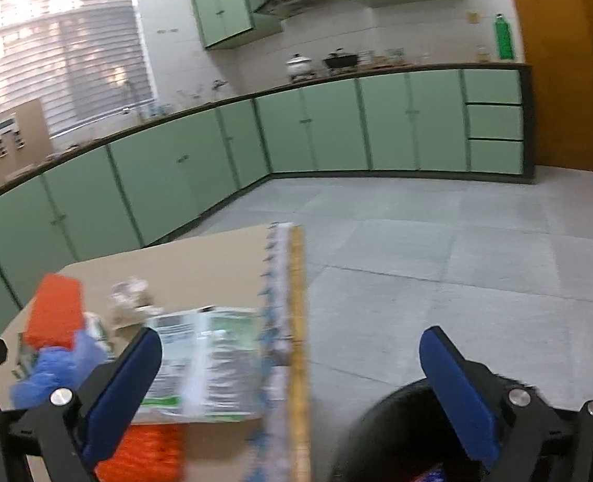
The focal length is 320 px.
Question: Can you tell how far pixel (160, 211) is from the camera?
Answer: 1.90 metres

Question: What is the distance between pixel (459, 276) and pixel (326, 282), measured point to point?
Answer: 0.52 metres

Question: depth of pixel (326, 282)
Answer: 1.25 metres

